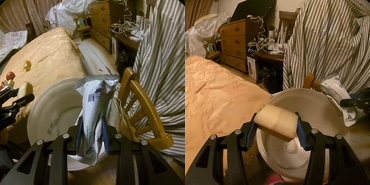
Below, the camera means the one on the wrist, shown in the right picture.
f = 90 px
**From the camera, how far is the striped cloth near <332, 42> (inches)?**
approx. 17.8 inches

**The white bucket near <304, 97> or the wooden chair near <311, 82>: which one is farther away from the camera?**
the wooden chair

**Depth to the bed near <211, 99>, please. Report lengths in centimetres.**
approx. 23.0 centimetres

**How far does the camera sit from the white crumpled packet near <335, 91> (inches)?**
approx. 6.4 inches

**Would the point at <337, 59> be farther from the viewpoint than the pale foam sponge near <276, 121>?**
yes

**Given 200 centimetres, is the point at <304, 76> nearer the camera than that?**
yes

